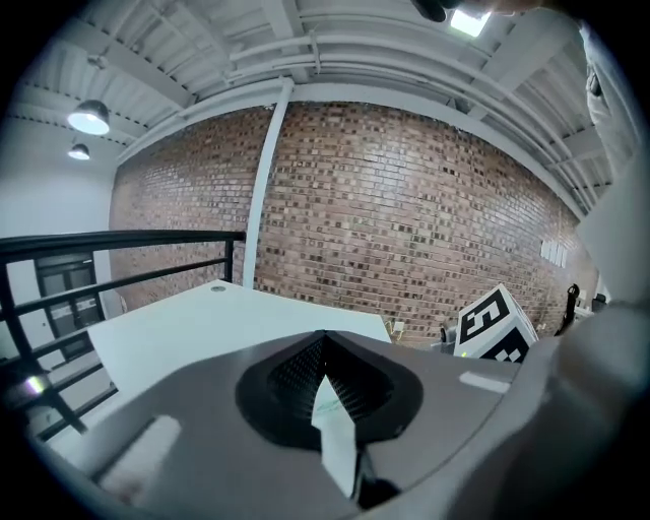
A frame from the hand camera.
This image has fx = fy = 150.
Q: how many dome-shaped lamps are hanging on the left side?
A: two lamps
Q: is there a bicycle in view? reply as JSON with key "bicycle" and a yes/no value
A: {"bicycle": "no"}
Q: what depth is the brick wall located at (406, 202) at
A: 111.9 centimetres.
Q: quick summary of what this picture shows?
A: A fisheye view of an indoor space with a brick wall, a white tabletop, a black railing, a box with black and white markers, and a grey gripper in the foreground.
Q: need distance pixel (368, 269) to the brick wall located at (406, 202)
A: 63.6 centimetres.
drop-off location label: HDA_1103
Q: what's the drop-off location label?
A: HDA_1103
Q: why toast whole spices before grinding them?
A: Toasting brings out their aromatic oils and deepens the flavor.
